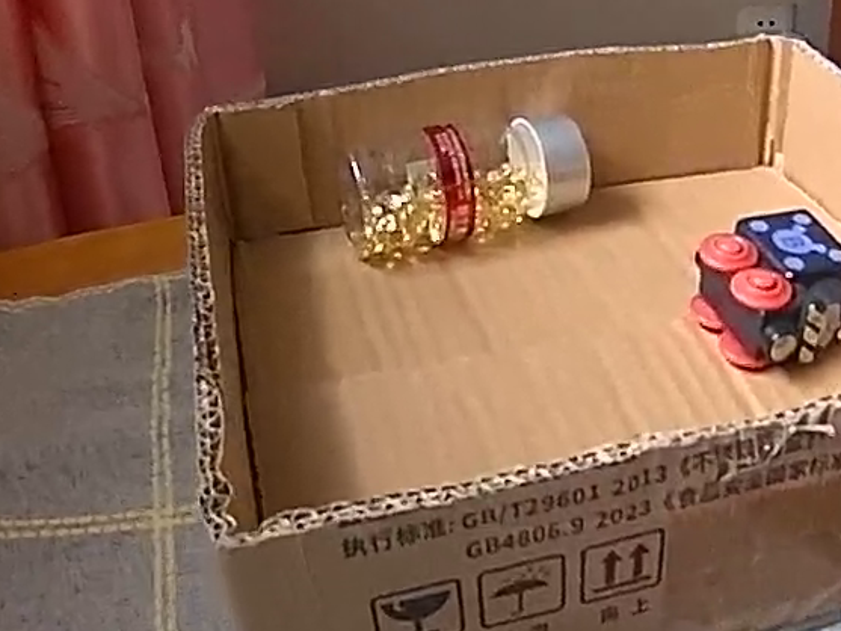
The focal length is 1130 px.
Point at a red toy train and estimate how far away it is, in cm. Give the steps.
Pixel: (781, 284)
Edge pixels: (736, 229), (816, 357)
Size in pixels = √((816 - 736)² + (357 - 229)²) = 151 px
True size ≈ 4.9 cm
Depth = focal length × true size / size in pixels = 1130 × 4.9 / 151 = 36.7 cm
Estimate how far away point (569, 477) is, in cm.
23.3
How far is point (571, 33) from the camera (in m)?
1.298
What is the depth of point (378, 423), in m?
0.342
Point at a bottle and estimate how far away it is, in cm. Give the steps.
Pixel: (462, 181)
Edge pixels: (345, 214), (585, 143)
Size in pixels = √((585 - 345)² + (214 - 143)²) = 250 px
True size ≈ 9.7 cm
Depth = focal length × true size / size in pixels = 1130 × 9.7 / 250 = 43.8 cm
